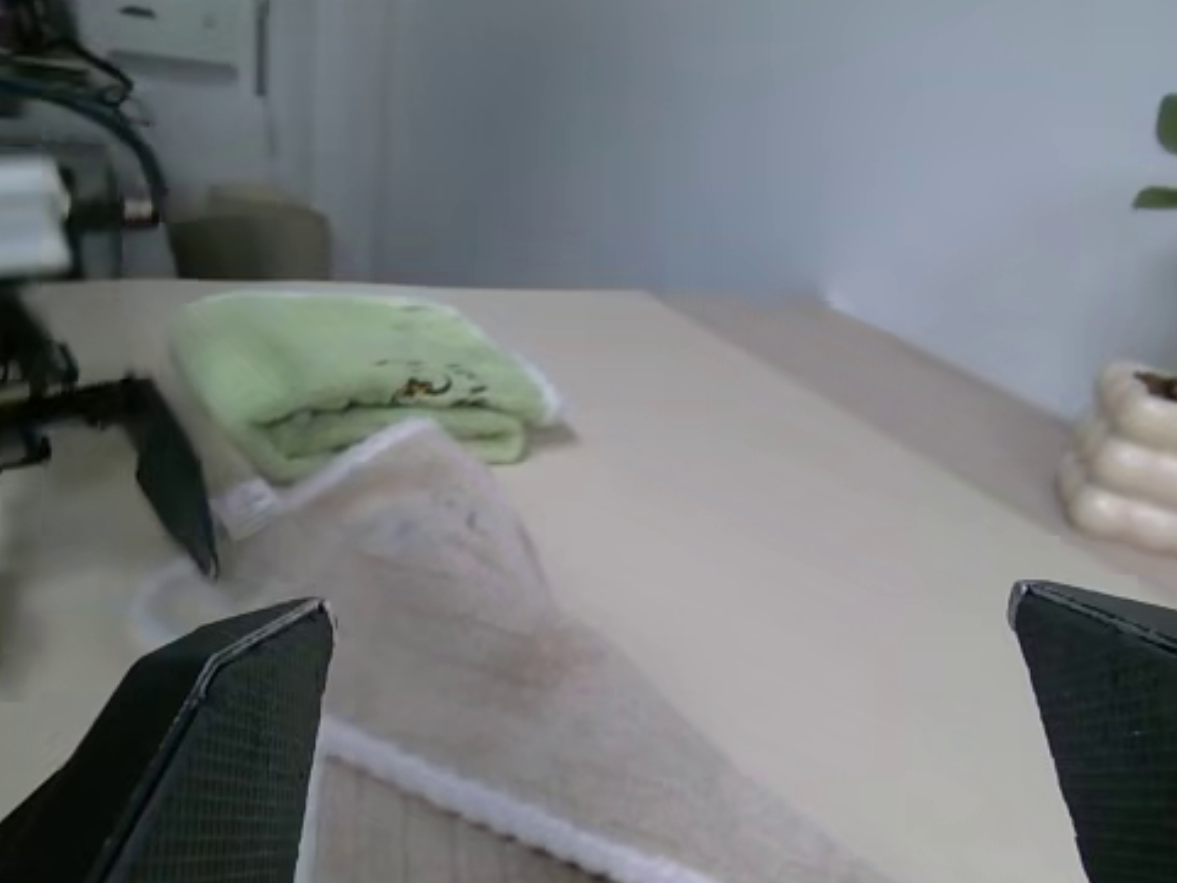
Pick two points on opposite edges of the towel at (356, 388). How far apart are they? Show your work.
Physical size ~ 16.4 cm
Edge pixels: (194, 388), (554, 388)
Size in pixels = 554 - 194 = 360 px
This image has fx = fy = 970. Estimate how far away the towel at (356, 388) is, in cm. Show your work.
Distance = focal length * physical size / size in pixels = 970 * 16.4 / 360 = 44.2 cm
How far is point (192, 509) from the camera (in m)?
0.314
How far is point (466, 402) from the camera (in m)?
0.440
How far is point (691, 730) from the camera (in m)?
0.299
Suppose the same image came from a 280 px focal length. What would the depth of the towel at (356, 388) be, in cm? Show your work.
Distance = focal length * physical size / size in pixels = 280 * 16.4 / 360 = 12.8 cm
